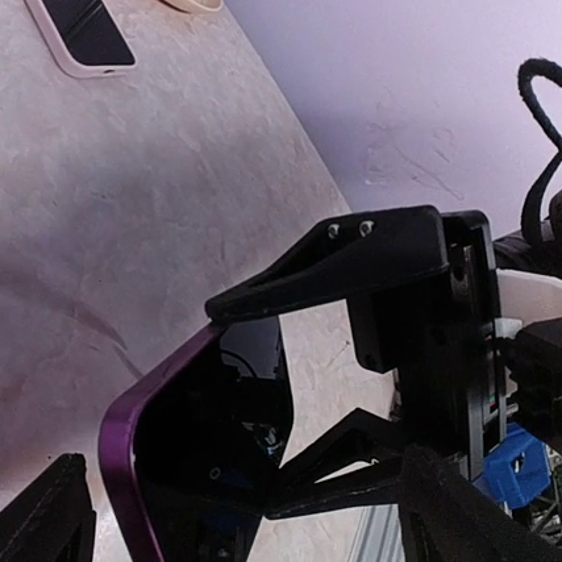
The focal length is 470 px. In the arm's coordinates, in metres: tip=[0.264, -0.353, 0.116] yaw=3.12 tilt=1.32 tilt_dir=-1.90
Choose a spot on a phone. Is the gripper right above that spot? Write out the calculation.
Phone: at (192, 457)
Where the gripper would land: (185, 487)
Gap right in the image: about 0.003 m
Gap up in the image: about 0.009 m
Image right, in the arm's axes = (cos(yaw), sin(yaw)) = (cos(3.12), sin(3.12)) = (-1.000, 0.022)
Image up, in the arm's axes = (-sin(yaw), cos(yaw)) = (-0.022, -1.000)
Move = gap right * image right + gap up * image up = 0.003 * (-1.000, 0.022) + 0.009 * (-0.022, -1.000) = (-0.003, -0.009) m
Goal = tip + move = (0.264, -0.353) + (-0.003, -0.009) = (0.261, -0.362) m
Length of the move = sqrt((-0.003)^2 + (-0.009)^2) = 0.009 m
Lined up (within 0.02 m)? 0.009 < 0.02, so yes
